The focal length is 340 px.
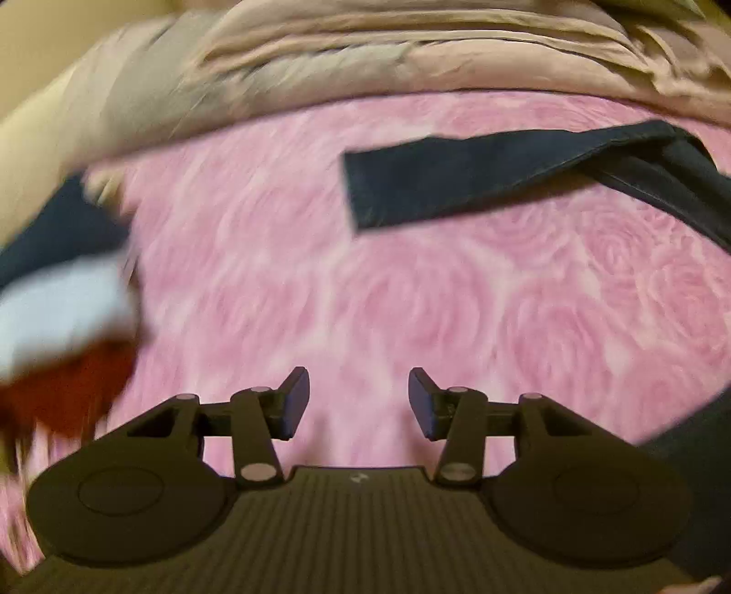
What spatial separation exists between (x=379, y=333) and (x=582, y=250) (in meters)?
0.185

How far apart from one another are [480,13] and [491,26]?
0.026 meters

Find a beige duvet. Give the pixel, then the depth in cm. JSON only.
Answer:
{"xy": [365, 55], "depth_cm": 39.6}

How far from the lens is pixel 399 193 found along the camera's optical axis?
311 mm

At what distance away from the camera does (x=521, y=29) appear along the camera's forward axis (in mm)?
342

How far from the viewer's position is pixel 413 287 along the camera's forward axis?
0.832 feet

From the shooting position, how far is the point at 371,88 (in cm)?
43.1

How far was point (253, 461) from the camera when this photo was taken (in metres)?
0.065

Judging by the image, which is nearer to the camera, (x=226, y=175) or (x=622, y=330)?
(x=622, y=330)

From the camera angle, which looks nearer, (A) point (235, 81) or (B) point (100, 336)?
(B) point (100, 336)

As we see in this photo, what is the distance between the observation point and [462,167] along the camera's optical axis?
315 mm

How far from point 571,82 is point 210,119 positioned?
0.576 m

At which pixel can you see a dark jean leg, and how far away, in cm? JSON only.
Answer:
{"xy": [480, 178], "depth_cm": 30.0}

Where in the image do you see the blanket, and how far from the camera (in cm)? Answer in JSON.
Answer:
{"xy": [365, 283], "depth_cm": 26.4}

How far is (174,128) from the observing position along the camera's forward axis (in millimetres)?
484

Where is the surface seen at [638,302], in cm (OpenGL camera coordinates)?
(22.1, -0.9, -20.2)

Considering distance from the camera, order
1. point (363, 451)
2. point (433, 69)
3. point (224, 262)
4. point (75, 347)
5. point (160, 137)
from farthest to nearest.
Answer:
point (160, 137) > point (433, 69) > point (224, 262) > point (75, 347) > point (363, 451)

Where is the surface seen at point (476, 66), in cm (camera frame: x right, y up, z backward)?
(16.5, 31.7, -38.1)

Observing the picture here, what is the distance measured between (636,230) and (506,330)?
7.09 inches

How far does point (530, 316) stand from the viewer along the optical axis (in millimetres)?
221
